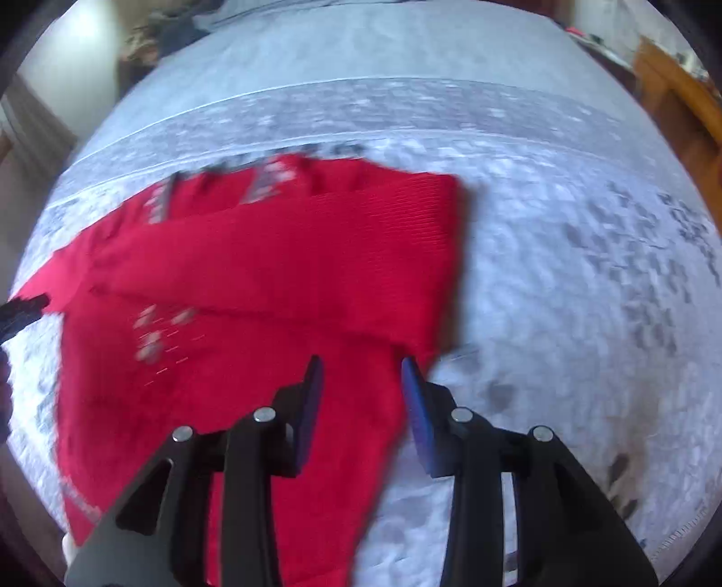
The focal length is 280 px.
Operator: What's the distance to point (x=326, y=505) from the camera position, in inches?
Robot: 5.6
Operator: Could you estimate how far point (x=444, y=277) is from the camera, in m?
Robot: 0.190
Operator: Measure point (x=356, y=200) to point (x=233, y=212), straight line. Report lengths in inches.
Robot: 4.8
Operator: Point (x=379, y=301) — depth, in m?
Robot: 0.192
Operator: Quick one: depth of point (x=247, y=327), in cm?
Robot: 19.9
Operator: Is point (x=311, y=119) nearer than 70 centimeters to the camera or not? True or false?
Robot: true
